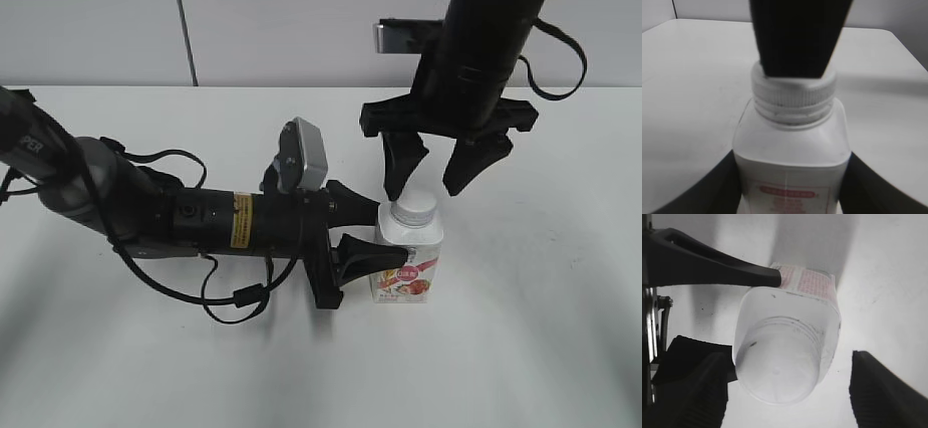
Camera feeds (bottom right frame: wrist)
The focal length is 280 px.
Input: lateral delta fingertips to the cap at (x=780, y=369)
Report lengths in cm.
Output: 0.4 left
Input: Along the approach direction, how far is the cap at (x=780, y=369) past the fingertips? Report lengths in cm.
Output: 0.5
